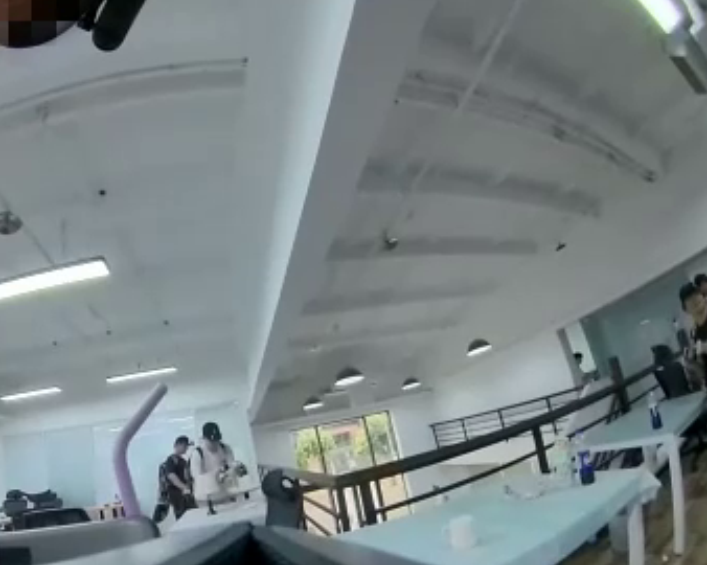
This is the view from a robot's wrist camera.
Query: I need to know which is nearer the camera, the cup at (461,532) or pixel (450,300).
Result: The cup at (461,532) is the nearer one.
Query: Hey, which is nearer the camera, pixel (463,214) or pixel (233,114)?
Result: That's pixel (233,114).
Query: I need to know which of pixel (15,145) and pixel (47,467) is farther from the camera.
Result: I think pixel (47,467).
Query: By how much does the camera's distance to pixel (515,308) exceed its distance to pixel (187,358)? A rough figure will do.
Result: by 5 ft
Query: Tell me how far it is between pixel (450,300) and the cup at (461,532). A rough figure will do.
Result: My estimate is 21 ft.
